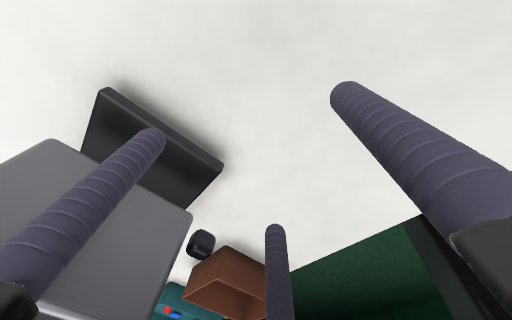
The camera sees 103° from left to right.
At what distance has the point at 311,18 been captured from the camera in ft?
0.500

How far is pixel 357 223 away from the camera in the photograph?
0.908 ft

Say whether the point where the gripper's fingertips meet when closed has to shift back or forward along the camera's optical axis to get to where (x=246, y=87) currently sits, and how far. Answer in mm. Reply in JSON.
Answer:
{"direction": "forward", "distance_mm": 46}

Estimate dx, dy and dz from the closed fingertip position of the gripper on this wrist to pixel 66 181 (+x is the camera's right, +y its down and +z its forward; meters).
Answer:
(-0.133, 0.014, 0.004)

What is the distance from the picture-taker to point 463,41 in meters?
0.151

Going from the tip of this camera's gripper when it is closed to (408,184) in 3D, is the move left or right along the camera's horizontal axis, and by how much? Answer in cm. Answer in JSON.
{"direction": "right", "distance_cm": 3.7}

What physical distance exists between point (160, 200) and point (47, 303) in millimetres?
87

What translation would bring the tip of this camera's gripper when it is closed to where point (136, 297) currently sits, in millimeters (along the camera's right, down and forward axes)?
(-76, 86, -10)

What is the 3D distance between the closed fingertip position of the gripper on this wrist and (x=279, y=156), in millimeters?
90

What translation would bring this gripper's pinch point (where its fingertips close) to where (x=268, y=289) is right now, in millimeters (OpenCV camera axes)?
(8, 79, -14)

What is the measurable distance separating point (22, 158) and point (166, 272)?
123 mm

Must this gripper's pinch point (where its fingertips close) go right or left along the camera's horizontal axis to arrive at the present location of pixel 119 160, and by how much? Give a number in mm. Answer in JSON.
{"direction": "left", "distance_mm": 62}

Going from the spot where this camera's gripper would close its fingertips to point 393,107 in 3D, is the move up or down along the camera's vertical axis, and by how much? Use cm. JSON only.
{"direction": "up", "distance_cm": 1.9}

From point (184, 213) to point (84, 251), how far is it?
73 mm

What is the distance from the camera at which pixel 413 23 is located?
0.484 feet

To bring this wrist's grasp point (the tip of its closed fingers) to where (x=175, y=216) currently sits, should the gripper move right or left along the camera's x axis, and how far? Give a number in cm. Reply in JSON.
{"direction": "left", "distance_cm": 7.0}

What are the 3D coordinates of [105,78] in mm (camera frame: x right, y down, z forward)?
(-144, -78, 197)

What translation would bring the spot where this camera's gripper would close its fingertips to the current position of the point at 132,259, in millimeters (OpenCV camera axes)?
(-85, 67, 0)

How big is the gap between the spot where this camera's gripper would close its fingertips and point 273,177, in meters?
0.109

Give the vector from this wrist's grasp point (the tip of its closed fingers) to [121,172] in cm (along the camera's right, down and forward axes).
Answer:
(-5.9, 0.4, -5.1)
